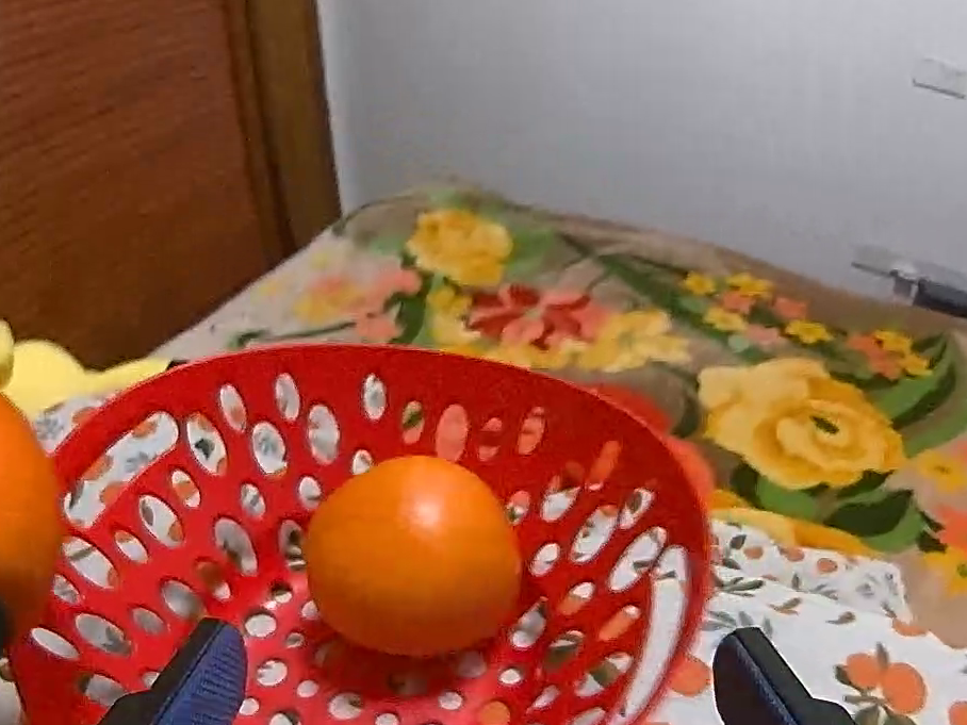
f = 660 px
The tangerine at (411, 557) width?
a. 4.6 cm b. 8.2 cm
b
Tell me how far it is between the yellow plush toy at (32, 374) and the tangerine at (411, 557).
a. 67.8 cm b. 38.0 cm
a
